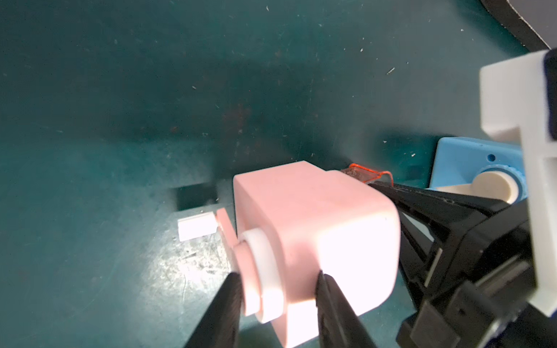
point (229, 134) z-depth:
146 millimetres
d(point (193, 119), point (173, 68)):
27 millimetres
point (384, 224) camera depth:
101 millimetres
point (57, 188) distance to camera:
119 millimetres
